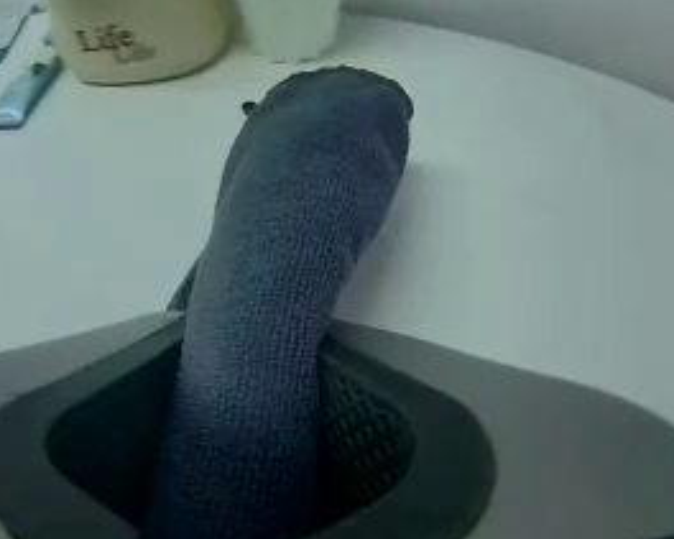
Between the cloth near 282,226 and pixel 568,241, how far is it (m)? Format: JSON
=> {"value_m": 0.12}
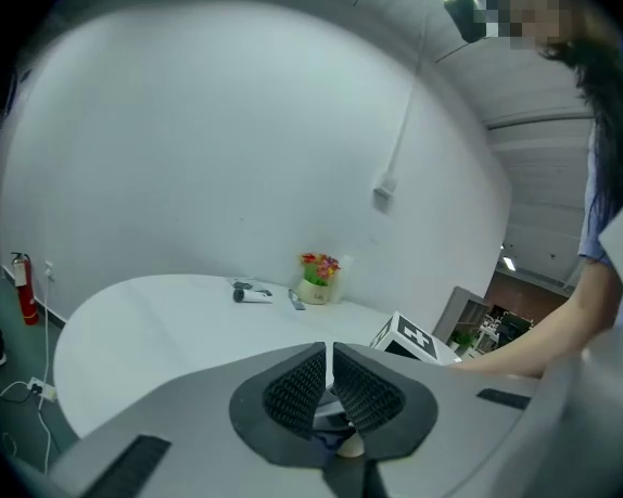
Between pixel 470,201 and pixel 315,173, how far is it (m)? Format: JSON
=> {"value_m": 1.20}
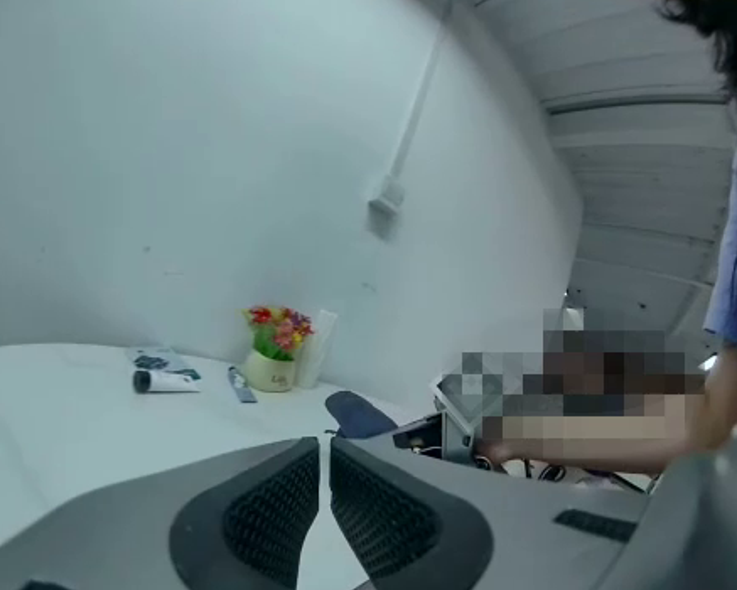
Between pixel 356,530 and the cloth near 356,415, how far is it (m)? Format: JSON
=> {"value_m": 0.26}
